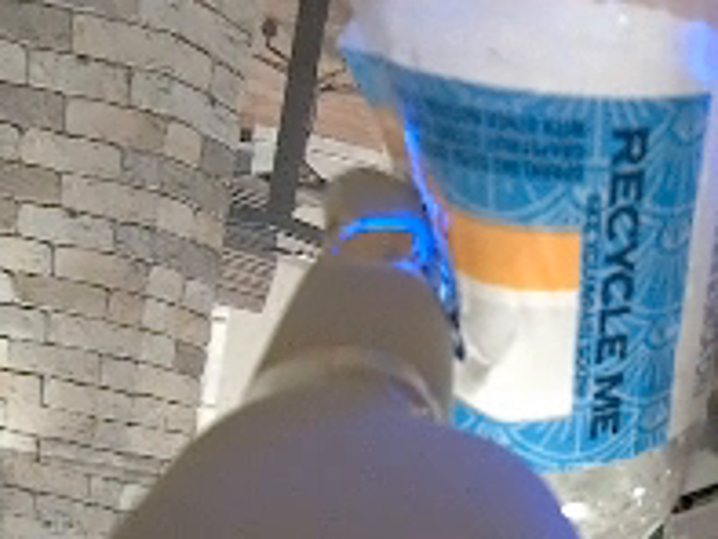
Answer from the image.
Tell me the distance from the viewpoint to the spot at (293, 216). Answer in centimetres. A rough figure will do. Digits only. 52
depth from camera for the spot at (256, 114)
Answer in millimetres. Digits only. 507
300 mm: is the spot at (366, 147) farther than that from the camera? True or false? true
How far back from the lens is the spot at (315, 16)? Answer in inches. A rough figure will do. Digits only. 19
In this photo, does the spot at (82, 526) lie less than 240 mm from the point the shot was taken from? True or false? false
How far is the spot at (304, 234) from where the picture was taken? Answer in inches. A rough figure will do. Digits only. 21
